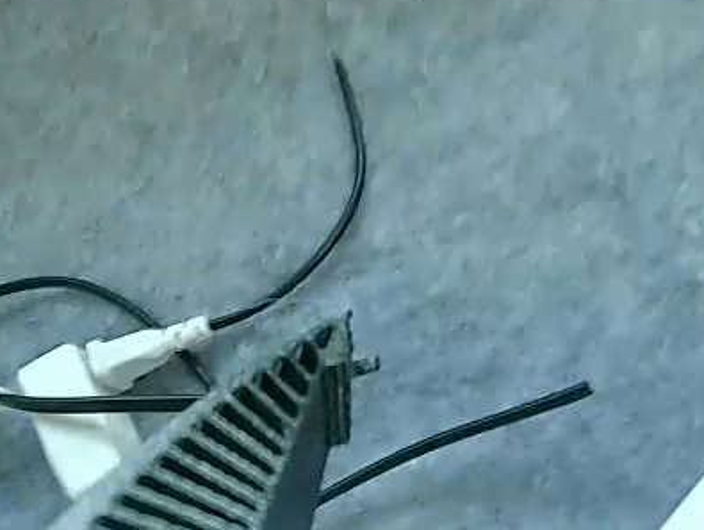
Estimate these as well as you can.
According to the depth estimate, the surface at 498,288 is 256 millimeters from the camera.
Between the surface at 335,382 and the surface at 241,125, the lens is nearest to the surface at 335,382.
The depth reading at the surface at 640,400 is 232 millimeters.
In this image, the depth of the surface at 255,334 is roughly 277 millimeters.
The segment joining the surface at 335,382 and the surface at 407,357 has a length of 138 millimeters.
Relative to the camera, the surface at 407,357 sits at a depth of 258 millimeters.
